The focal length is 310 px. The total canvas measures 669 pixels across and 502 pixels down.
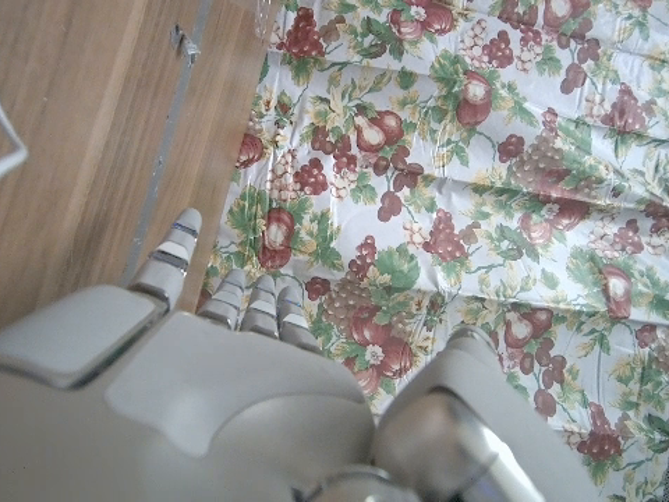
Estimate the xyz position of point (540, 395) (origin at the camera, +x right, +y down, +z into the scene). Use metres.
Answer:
(0.368, 0.241, 0.574)

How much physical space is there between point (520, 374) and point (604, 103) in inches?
19.38

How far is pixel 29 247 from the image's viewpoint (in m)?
0.149

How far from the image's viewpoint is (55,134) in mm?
149

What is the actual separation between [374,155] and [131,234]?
1.377ft

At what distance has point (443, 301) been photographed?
1.786 feet

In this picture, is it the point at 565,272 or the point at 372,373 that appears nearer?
the point at 372,373

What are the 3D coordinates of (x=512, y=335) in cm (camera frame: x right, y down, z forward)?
(31.9, 14.2, 57.8)

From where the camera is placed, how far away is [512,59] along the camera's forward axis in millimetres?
604

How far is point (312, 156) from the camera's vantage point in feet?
1.777

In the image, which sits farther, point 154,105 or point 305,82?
point 305,82

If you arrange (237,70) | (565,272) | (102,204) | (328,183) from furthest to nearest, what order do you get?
(565,272) > (328,183) > (237,70) > (102,204)

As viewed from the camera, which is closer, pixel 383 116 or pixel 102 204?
pixel 102 204

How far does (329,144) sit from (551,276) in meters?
0.459

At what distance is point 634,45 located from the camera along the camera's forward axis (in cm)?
63.7

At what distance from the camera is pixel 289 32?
1.822 ft

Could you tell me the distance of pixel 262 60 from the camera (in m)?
0.537

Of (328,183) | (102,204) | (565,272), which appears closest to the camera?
(102,204)

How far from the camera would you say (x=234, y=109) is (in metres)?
0.437

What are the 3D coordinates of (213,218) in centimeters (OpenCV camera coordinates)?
(-18.8, -4.6, 47.0)

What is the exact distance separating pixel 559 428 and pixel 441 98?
0.576m

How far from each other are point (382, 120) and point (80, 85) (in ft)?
1.604

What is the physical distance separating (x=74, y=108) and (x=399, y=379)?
533mm
